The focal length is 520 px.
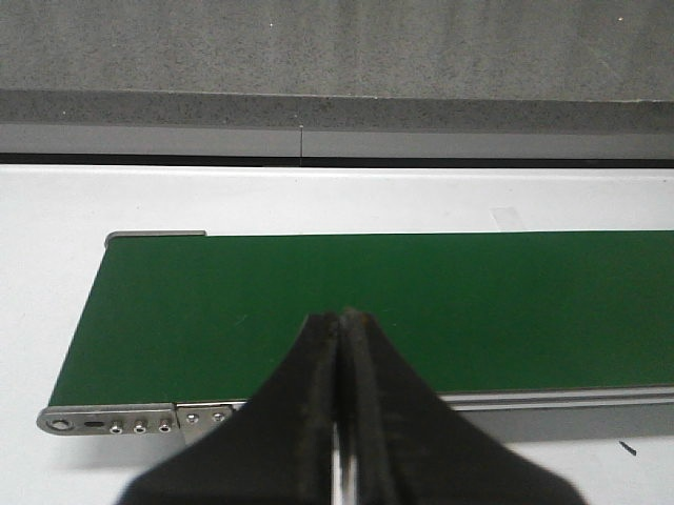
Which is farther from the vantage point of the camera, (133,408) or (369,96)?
(369,96)

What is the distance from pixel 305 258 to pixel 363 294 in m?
0.058

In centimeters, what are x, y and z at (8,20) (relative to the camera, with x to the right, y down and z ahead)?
(-41.4, -26.3, 65.3)

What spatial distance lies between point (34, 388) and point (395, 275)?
286mm

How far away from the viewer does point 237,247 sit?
0.418 metres

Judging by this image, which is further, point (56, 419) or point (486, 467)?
point (56, 419)

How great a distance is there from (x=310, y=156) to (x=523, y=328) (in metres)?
0.334

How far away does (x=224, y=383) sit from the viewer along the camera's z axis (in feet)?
1.075

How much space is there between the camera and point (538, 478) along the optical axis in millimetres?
61

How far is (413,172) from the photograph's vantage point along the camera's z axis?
0.621 meters

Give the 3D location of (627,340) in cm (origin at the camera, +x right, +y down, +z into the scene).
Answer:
(20.2, 7.8, 36.4)

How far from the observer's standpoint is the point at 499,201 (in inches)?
23.06

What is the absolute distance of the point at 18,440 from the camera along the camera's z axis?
36.2 cm

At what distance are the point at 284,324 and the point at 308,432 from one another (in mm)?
297

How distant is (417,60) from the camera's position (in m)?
0.625

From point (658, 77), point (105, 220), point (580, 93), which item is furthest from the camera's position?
point (658, 77)

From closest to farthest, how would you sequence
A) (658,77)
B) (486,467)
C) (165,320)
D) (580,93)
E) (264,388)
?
(486,467) → (264,388) → (165,320) → (580,93) → (658,77)

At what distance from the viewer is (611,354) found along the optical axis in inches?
14.00

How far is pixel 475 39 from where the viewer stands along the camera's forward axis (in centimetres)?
68.3

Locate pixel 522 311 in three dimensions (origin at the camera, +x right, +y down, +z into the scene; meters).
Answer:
(0.136, 0.061, 0.381)

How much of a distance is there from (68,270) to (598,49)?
2.205 ft

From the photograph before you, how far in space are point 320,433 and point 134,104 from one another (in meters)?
0.546

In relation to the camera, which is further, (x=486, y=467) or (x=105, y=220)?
(x=105, y=220)
